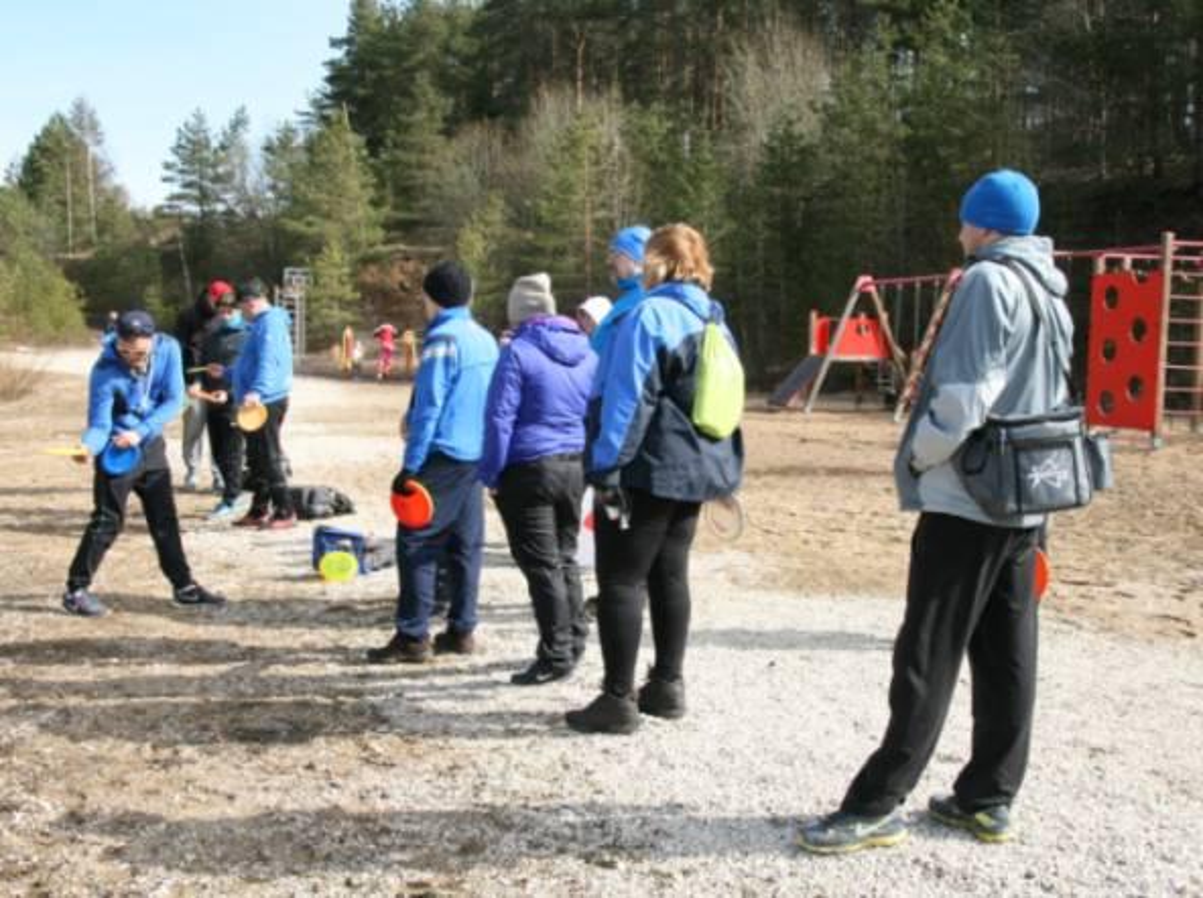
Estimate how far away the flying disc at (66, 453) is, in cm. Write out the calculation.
Edge pixels: (44, 450), (87, 455)
True size ≈ 21.4 cm
Size in pixels = √((87 − 44)² + (455 − 450)²) = 43 px
Focal length ≈ 1170 px
Depth = focal length × true size ÷ size in pixels = 1170 × 21.4 ÷ 43 = 582.3 cm
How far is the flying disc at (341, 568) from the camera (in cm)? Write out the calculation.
Edge pixels: (317, 566), (359, 566)
True size ≈ 24.9 cm
Size in pixels = 359 − 317 = 42 px
Depth = focal length × true size ÷ size in pixels = 1170 × 24.9 ÷ 42 = 693.6 cm
